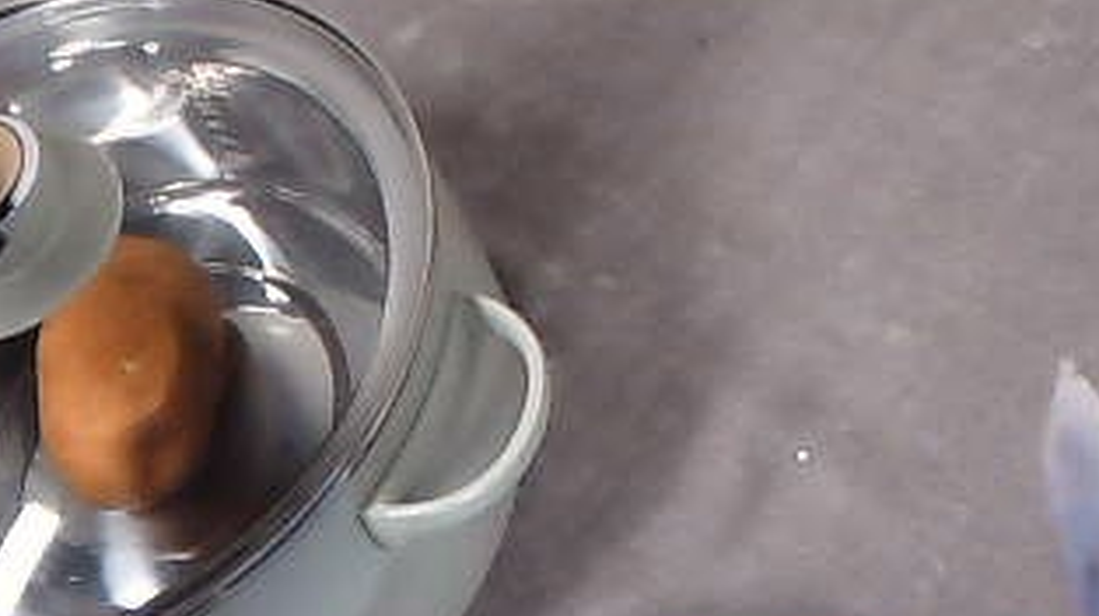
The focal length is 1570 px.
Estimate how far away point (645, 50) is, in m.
0.64
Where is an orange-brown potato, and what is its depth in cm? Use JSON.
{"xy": [134, 372], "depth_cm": 47.9}
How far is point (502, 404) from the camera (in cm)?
45.8
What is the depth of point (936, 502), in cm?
50.6
